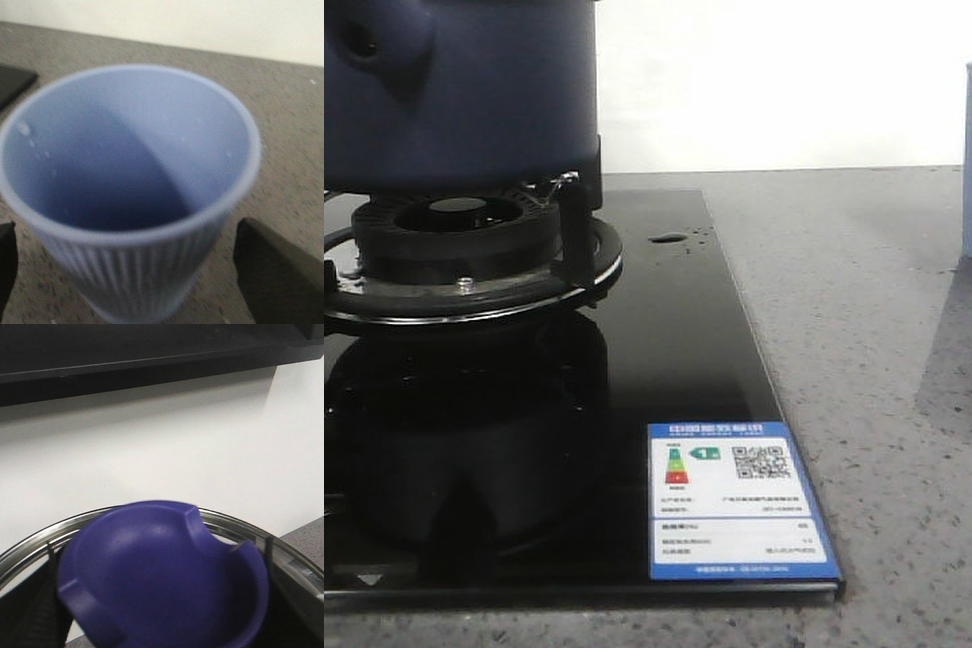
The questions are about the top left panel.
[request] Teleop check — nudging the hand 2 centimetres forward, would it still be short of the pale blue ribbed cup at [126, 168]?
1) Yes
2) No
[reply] 1
